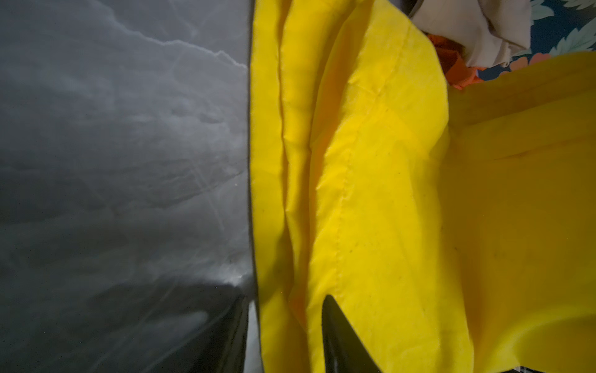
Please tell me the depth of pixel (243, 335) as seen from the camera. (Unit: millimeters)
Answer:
81 mm
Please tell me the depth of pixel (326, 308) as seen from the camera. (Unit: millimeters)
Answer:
85 mm
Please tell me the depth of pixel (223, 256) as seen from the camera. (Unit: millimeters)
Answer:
92 mm
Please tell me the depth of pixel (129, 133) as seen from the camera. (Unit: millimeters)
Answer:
72 mm
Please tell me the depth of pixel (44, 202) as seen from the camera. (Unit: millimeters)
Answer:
60 mm
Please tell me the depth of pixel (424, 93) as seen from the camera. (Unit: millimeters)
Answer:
132 mm
